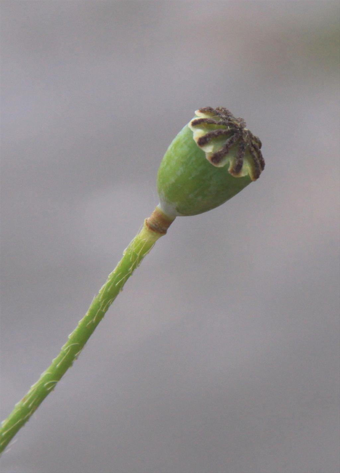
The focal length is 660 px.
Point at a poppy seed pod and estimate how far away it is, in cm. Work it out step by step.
Location: (208, 164)
Endpoints: (163, 211), (245, 122)
Span in the image = sqrt((245 - 163)^2 + (211 - 122)^2) = 121 px
True span: about 1.4 cm
Distance = focal length * true span / span in the image = 660 * 1.4 / 121 = 7.6 cm
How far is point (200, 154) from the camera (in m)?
0.07
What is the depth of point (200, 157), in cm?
7.6
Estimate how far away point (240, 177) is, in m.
0.08
